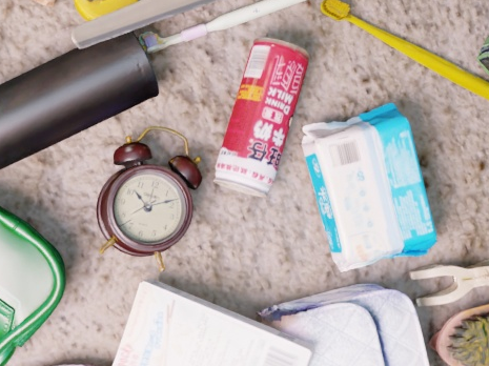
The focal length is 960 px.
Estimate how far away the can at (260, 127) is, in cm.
85.4
